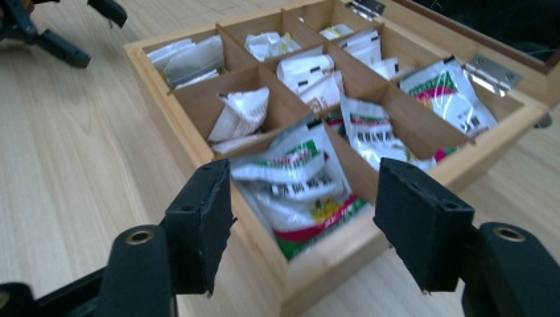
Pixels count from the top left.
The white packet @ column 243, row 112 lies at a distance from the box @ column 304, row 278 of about 5 inches.
